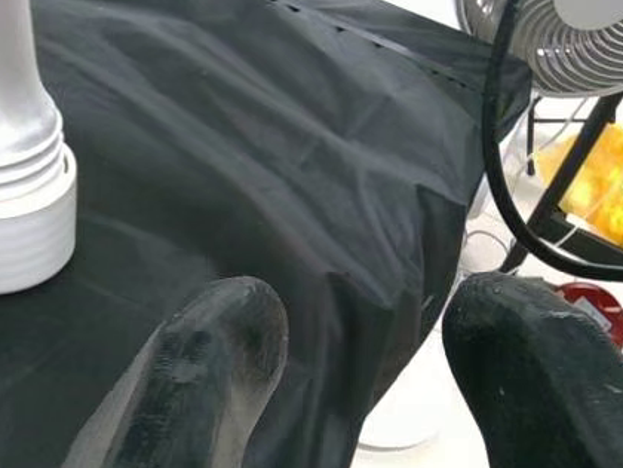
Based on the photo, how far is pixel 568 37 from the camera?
1.998 feet

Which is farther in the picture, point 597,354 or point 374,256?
point 374,256

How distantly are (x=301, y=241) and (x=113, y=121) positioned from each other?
0.109m

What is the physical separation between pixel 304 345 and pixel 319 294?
2.7cm

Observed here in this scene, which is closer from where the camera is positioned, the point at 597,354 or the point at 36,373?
the point at 597,354

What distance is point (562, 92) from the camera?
2.141ft

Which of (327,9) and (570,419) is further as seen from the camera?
(327,9)

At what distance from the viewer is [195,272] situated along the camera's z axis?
221mm

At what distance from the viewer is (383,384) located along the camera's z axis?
0.240 metres

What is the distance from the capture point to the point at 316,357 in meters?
0.216

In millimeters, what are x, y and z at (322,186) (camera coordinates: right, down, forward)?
(6, -23, 299)

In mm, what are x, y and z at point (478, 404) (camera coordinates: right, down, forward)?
(25, 26, 90)

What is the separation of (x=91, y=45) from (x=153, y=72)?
0.039 metres

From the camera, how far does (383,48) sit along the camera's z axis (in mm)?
467

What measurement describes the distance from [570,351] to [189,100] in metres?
0.288

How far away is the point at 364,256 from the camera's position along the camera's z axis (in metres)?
0.267

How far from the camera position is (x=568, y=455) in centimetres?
6.1
